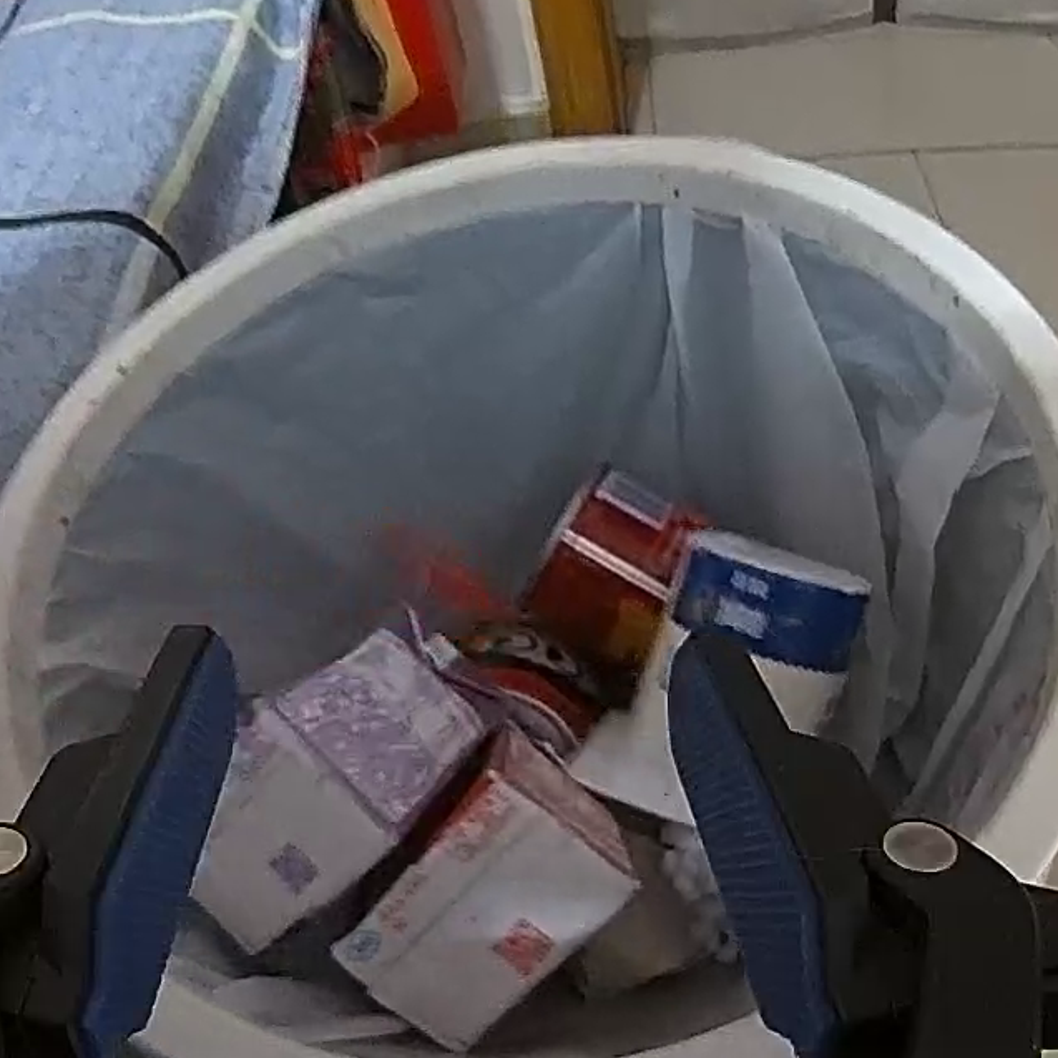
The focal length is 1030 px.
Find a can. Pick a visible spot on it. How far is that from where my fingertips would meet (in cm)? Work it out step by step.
Where the fingertips would meet: at (451, 680), depth ≈ 12.9 cm
Can: at (613, 558), depth ≈ 26.8 cm
Forward = object depth - fingertip depth = 26.8 - 12.9 = 13.9 cm
Right of the fingertips ≈ 4.4 cm
Down from the fingertips ≈ 0.6 cm
Total distance = sqrt(forward^2 + right^2 + down^2) = sqrt(13.9^2 + 4.4^2 + 0.6^2) = 14.6 cm
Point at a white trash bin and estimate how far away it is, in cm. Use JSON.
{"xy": [437, 349], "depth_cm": 29.6}
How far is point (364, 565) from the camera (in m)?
0.31
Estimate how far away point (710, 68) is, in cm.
127.0
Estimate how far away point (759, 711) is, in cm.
9.5
